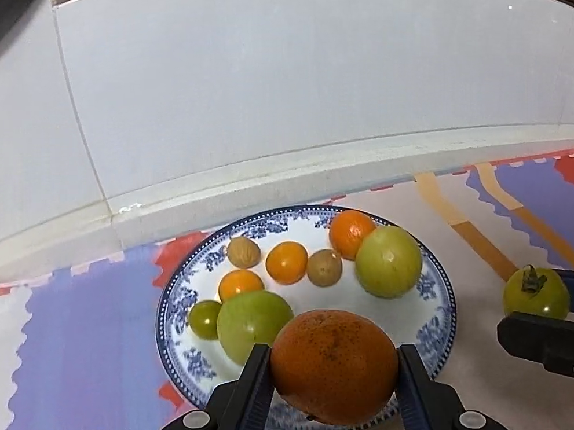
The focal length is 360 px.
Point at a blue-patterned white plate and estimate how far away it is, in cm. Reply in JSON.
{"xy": [423, 318], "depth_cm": 24.4}
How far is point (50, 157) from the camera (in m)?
0.228
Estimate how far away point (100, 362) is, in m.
0.221
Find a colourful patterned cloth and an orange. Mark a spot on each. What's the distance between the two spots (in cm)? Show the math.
Colourful patterned cloth: at (88, 315), depth: about 25.2 cm
Orange: at (287, 260), depth: about 26.6 cm
Difference across the image: about 18.3 cm
Depth difference = 26.6 - 25.2 = 1.4 cm
Straight-line distance = sqrt(difference across the image^2 + depth difference^2) = sqrt(18.3^2 + 1.4^2) = 18.4 cm
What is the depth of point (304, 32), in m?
0.253
